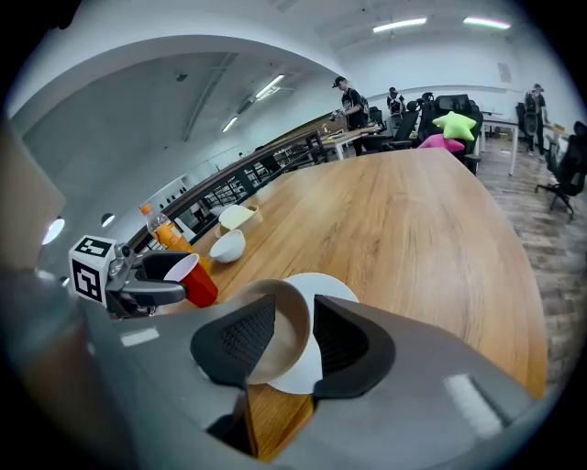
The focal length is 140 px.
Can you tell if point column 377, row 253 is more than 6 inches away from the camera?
Yep
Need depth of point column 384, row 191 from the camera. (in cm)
Somewhere near 31.8 centimetres.
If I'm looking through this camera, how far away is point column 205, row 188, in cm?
Around 73.5 centimetres.
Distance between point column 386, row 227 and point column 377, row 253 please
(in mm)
Straight line: 67 millimetres.
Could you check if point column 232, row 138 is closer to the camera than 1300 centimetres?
Yep
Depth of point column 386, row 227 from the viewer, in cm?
23.0 centimetres from the camera.
